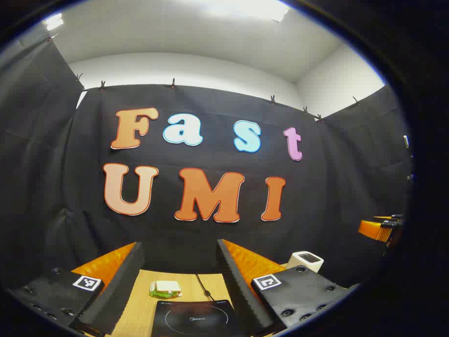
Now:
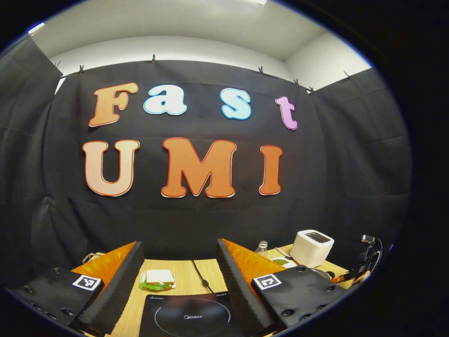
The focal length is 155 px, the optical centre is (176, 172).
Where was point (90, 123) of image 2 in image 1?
[112, 145]
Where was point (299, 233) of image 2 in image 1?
[293, 254]
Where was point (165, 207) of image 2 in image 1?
[177, 228]
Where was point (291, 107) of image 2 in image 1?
[298, 138]
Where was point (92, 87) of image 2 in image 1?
[113, 107]
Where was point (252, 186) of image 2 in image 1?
[255, 213]
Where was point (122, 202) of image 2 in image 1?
[137, 221]
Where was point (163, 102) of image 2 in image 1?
[181, 132]
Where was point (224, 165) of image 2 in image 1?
[232, 195]
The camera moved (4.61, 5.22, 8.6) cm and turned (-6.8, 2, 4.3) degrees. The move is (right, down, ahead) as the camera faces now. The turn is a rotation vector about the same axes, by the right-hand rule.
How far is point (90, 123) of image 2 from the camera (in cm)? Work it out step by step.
Match in image 1: (112, 145)
Lens distortion: too large to triangulate
Depth by eye ≈ 71.4 cm
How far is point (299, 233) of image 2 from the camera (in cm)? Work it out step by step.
Match in image 1: (293, 254)
Lens distortion: too large to triangulate
Depth by eye ≈ 50.0 cm
